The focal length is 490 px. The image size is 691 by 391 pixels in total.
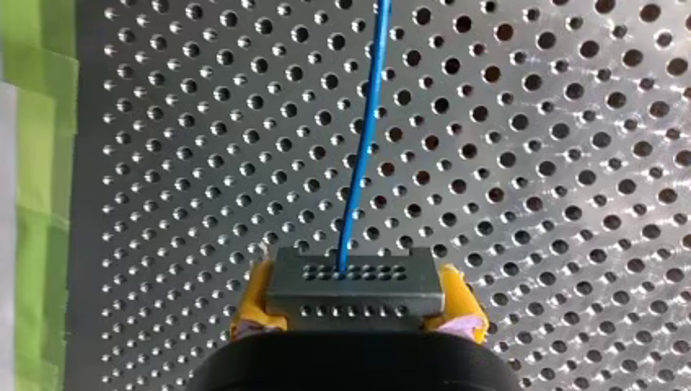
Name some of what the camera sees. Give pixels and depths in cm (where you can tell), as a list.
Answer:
- grey connector (354, 282): 12.0 cm
- blue cable (364, 139)

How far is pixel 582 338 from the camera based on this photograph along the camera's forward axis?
0.933 ft

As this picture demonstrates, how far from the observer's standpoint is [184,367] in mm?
353

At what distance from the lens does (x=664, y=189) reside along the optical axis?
24.9cm

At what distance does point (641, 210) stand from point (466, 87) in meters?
0.111

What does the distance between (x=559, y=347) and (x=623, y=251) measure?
0.069m

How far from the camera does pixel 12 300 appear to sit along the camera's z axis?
1.204ft

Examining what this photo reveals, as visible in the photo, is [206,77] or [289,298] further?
[206,77]

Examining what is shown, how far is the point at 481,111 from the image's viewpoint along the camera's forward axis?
256mm

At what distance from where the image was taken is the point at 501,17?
0.237 meters

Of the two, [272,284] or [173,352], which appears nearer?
[272,284]

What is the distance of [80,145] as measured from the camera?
0.308 metres

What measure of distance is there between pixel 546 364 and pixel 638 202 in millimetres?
108

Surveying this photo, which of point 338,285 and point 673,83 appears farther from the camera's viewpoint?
point 673,83

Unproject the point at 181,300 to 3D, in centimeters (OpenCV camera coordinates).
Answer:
(-11.2, 6.2, 33.3)

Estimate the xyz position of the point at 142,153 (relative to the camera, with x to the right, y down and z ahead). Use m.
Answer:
(-0.125, -0.034, 0.301)

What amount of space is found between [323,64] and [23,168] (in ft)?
0.708

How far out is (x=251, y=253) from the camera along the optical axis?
0.309 meters
